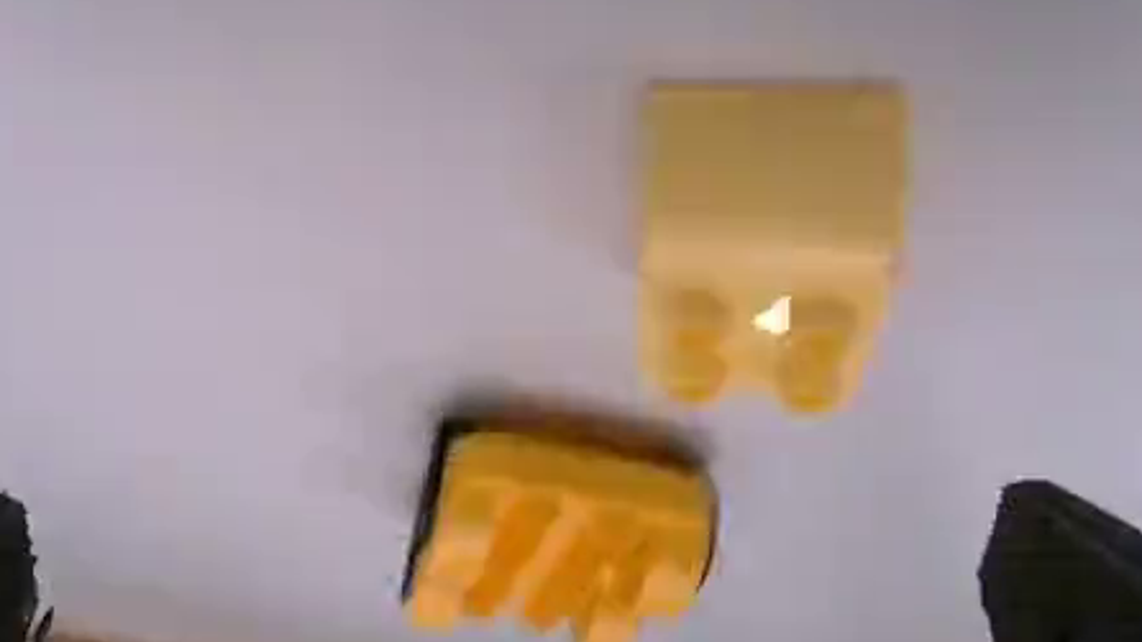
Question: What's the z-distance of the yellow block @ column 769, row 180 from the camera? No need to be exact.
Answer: Looks like 5 inches.

